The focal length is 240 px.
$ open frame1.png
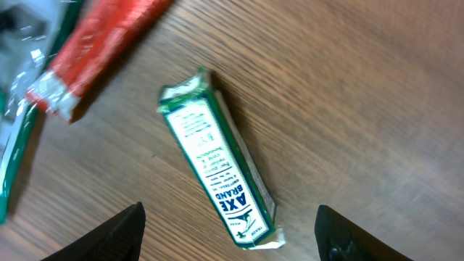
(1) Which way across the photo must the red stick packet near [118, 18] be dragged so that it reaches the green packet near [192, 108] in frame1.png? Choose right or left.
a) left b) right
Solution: b
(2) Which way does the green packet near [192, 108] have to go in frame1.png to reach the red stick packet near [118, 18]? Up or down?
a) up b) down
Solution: a
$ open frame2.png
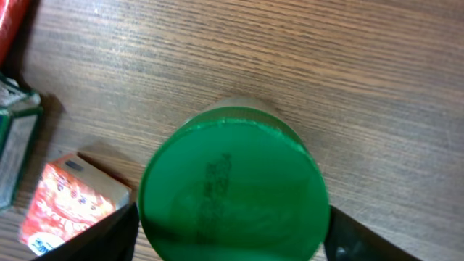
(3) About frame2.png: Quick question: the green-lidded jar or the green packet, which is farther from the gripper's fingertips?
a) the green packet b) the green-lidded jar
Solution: a
